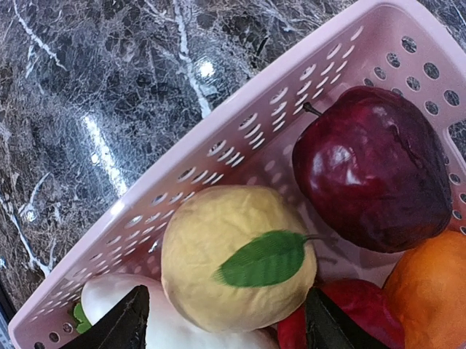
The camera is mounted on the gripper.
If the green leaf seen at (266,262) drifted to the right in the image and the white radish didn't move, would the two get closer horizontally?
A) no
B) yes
A) no
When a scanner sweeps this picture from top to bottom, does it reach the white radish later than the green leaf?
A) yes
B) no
A) yes
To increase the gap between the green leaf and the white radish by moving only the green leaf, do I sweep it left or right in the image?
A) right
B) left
A) right
